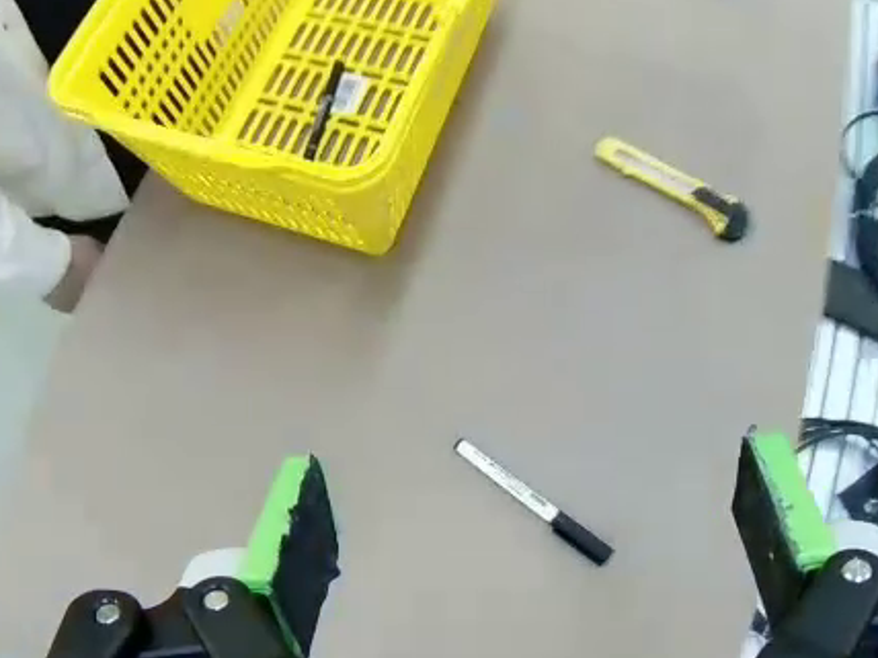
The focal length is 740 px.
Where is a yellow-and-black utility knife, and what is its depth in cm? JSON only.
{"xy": [727, 216], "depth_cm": 59.1}
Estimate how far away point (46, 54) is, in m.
0.539
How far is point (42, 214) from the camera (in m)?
0.648
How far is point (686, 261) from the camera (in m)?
0.587
